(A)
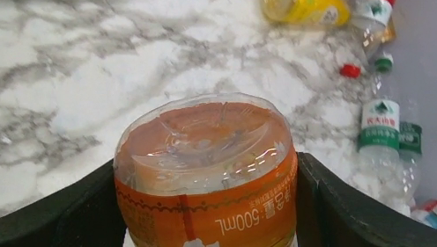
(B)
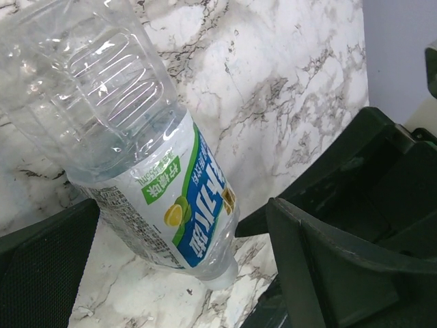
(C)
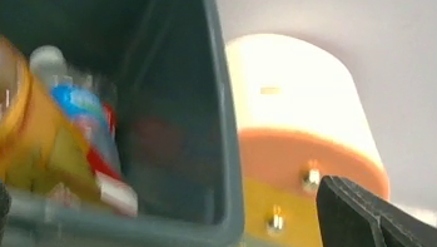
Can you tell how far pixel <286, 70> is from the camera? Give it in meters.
It's roughly 0.587 m from the lens.
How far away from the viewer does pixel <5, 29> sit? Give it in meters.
0.504 m, roughly.
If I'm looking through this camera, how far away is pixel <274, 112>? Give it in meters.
It's about 0.533 m away.
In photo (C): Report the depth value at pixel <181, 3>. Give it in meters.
It's roughly 0.455 m from the lens.
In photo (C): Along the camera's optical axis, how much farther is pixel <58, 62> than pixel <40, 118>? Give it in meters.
Approximately 0.242 m.
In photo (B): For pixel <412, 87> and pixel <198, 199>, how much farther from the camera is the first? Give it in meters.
Approximately 0.426 m.
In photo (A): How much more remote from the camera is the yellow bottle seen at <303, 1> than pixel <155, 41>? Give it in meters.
About 0.076 m.
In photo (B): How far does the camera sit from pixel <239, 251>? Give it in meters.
Depth: 0.299 m.
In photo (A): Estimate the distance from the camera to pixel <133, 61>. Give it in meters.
Its depth is about 0.467 m.
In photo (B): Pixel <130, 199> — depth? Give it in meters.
About 0.133 m from the camera.
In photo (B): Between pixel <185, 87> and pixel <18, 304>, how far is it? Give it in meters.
0.182 m or so.
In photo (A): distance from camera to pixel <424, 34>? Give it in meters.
0.692 m or so.
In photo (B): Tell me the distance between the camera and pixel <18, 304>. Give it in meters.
It's roughly 0.078 m from the lens.
